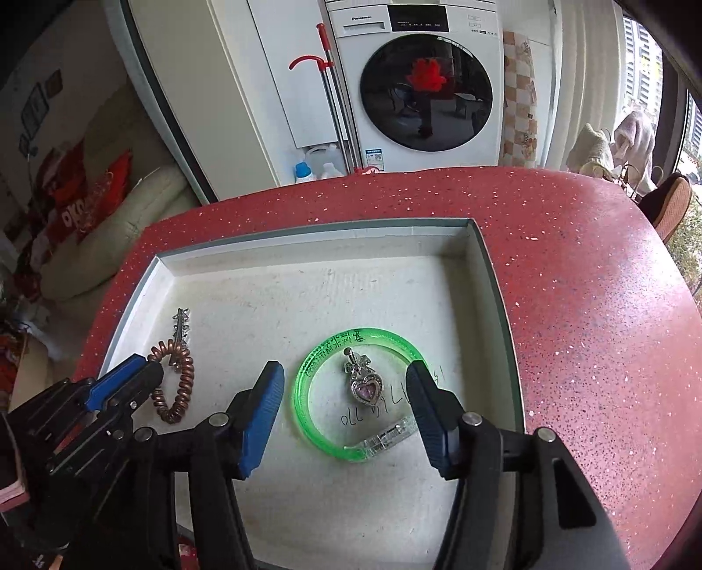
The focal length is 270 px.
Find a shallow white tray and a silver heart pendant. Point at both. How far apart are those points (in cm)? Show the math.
Shallow white tray: pixel (487, 272), depth ~ 14.3 cm
Silver heart pendant: pixel (367, 386), depth ~ 14.5 cm
Difference across the image ~ 9.7 cm
Depth difference = 14.5 - 14.3 = 0.2 cm
Total distance = sqrt(difference across the image**2 + depth difference**2) = sqrt(9.7**2 + 0.2**2) = 9.7 cm
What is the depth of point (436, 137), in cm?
87.9
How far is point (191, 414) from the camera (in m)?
0.157
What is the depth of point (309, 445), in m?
0.135
